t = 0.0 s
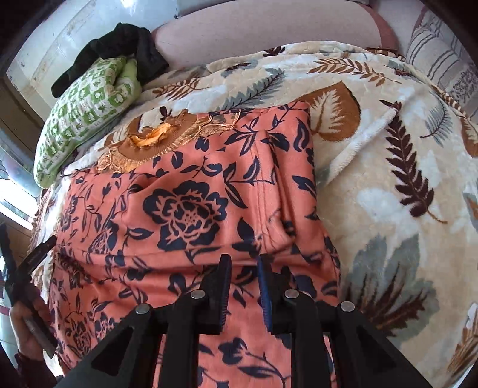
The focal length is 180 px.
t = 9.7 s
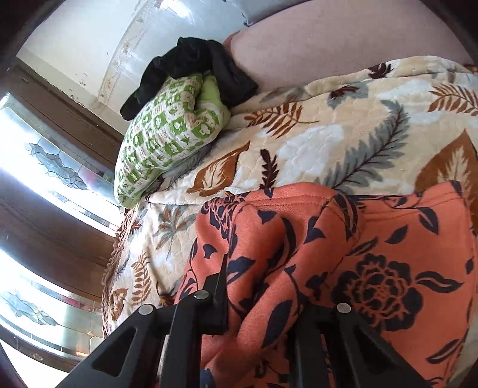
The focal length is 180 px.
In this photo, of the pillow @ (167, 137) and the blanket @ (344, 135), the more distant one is the pillow.
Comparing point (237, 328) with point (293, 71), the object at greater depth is point (293, 71).
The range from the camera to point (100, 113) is 77.4 centimeters.
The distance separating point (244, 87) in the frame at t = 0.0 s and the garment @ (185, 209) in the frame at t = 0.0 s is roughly 24.8 centimeters.
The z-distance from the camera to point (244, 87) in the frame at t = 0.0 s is 26.9 centimeters.
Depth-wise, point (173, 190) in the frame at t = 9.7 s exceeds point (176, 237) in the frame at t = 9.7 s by 6.1 centimeters.
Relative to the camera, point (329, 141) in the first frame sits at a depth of 19.0 centimeters.
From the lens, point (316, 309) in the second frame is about 6.9 centimeters away.
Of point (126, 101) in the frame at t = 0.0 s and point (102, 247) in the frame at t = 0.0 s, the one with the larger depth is point (126, 101) in the frame at t = 0.0 s.
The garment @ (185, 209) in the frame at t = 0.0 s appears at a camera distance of 15.5 centimeters.
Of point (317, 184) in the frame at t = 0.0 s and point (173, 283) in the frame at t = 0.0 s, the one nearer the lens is point (173, 283) in the frame at t = 0.0 s.
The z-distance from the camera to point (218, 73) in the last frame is 35.4 centimeters.
